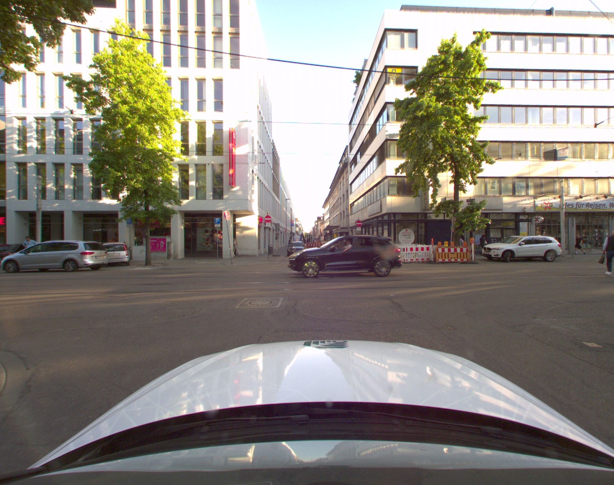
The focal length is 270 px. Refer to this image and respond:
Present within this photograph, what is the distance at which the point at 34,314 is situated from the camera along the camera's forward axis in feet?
20.3

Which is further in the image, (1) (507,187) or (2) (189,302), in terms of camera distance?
(1) (507,187)

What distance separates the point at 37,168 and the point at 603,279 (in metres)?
34.6

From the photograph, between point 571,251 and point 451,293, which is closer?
point 451,293

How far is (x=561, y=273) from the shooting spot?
1064cm

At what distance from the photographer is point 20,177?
22.2 metres

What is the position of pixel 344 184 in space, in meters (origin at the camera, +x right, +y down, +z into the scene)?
(6.78, -10.11, 46.94)

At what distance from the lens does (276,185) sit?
142ft

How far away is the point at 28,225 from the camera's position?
22.7 m

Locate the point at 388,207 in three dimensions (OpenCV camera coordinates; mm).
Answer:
(6855, -2920, 22015)

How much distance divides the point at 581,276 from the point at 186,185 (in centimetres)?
2568

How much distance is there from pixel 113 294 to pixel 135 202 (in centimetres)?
1218

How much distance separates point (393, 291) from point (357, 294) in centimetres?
112

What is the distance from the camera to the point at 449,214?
62.7ft

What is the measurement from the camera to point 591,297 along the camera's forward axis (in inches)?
255

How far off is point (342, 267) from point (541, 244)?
15518 millimetres

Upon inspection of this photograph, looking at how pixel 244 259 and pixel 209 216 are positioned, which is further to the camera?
pixel 209 216

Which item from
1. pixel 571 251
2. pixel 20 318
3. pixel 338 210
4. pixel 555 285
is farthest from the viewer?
pixel 338 210

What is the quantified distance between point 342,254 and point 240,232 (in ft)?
53.4

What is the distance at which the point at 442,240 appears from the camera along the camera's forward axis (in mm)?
22543

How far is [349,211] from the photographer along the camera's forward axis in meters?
41.8

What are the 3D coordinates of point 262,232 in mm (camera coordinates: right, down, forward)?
(-4624, -1058, 29173)

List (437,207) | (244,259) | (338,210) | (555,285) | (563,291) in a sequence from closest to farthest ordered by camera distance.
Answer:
(563,291) < (555,285) < (437,207) < (244,259) < (338,210)
